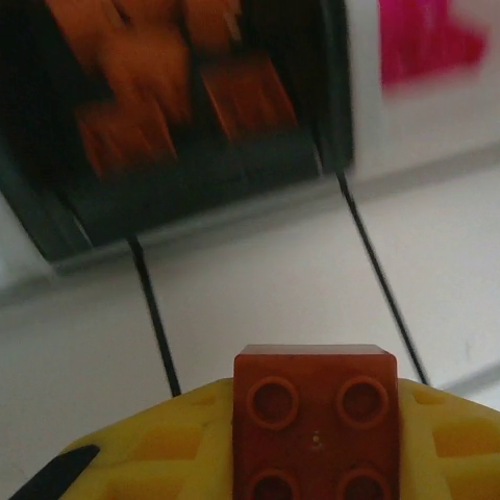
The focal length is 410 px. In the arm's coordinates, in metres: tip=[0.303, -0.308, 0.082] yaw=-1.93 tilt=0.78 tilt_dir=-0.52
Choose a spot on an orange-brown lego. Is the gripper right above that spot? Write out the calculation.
Orange-brown lego: pixel (314, 418)
Where the gripper would land: (305, 402)
Error right in the picture ≈ -0.002 m
Error up in the picture ≈ -0.002 m
Picture right, in the arm's axes = (cos(yaw), sin(yaw)) = (cos(-1.93), sin(-1.93)) = (-0.352, -0.936)
Picture up, in the arm's axes = (-sin(yaw), cos(yaw)) = (0.936, -0.352)
Move = error right × picture right + error up × picture up = -0.002 × (-0.352, -0.936) + (-0.002) × (0.936, -0.352) = (-0.001, 0.003) m
Target = tip + move = (0.303, -0.308) + (-0.001, 0.003) = (0.302, -0.305) m
Distance to move = √((-0.001)² + 0.003²) = 0.003 m
Lined up (within 0.02 m)? 0.003 < 0.02, so yes
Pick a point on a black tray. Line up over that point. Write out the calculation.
Black tray: pixel (208, 177)
Where the gripper would land: (305, 402)
Error right in the picture ≈ -0.028 m
Error up in the picture ≈ 0.076 m
Picture right, in the arm's axes = (cos(yaw), sin(yaw)) = (cos(-1.93), sin(-1.93)) = (-0.352, -0.936)
Picture up, in the arm's axes = (-sin(yaw), cos(yaw)) = (0.936, -0.352)
Move = error right × picture right + error up × picture up = -0.028 × (-0.352, -0.936) + 0.076 × (0.936, -0.352) = (0.081, -0.001) m
Target = tip + move = (0.303, -0.308) + (0.081, -0.001) = (0.384, -0.309) m
Distance to move = √(0.081² + (-0.001)²) = 0.081 m
Lined up to begin with (within 0.02 m)? 0.081 ≥ 0.02, so no
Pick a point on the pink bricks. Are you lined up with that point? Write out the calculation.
Pink bricks: pixel (426, 43)
Where the gripper would land: (305, 402)
Error right in the picture ≈ 0.070 m
Error up in the picture ≈ 0.163 m
Picture right, in the arm's axes = (cos(yaw), sin(yaw)) = (cos(-1.93), sin(-1.93)) = (-0.352, -0.936)
Picture up, in the arm's axes = (-sin(yaw), cos(yaw)) = (0.936, -0.352)
Move = error right × picture right + error up × picture up = 0.070 × (-0.352, -0.936) + 0.163 × (0.936, -0.352) = (0.128, -0.123) m
Target = tip + move = (0.303, -0.308) + (0.128, -0.123) = (0.431, -0.431) m
Distance to move = √(0.128² + (-0.123)²) = 0.178 m
Lined up (within 0.02 m)? 0.178 ≥ 0.02, so no
